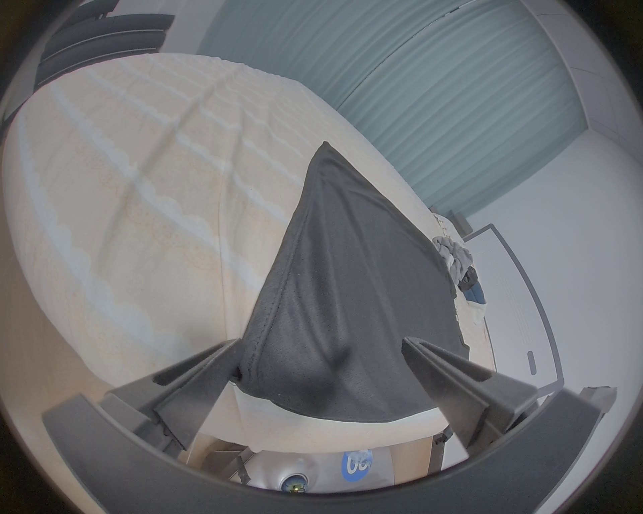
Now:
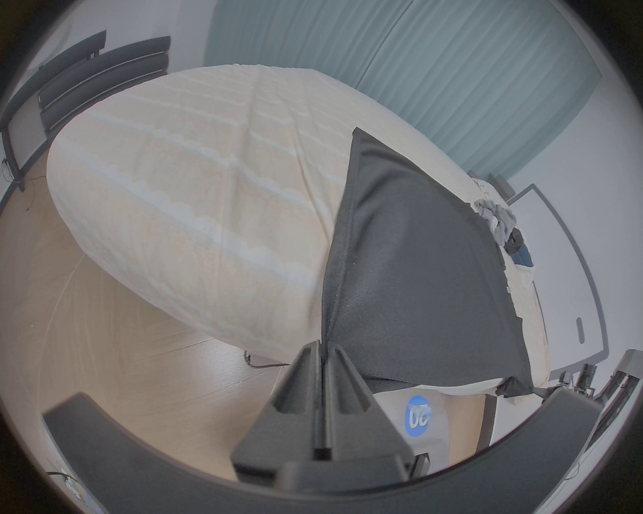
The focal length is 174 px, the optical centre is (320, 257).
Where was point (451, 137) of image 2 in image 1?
[419, 172]
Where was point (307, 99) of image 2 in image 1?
[274, 107]
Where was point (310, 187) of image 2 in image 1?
[224, 216]
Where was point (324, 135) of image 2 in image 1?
[274, 148]
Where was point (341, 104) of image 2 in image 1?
[312, 120]
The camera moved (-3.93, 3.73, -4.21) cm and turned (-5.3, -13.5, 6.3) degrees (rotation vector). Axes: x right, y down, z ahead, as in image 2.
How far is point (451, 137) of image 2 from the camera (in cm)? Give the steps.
Match in image 1: (419, 172)
Lens distortion: too large to triangulate
Depth by eye ≈ 112.4 cm
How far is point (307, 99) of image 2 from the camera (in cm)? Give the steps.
Match in image 1: (274, 107)
Lens distortion: too large to triangulate
Depth by eye ≈ 34.1 cm
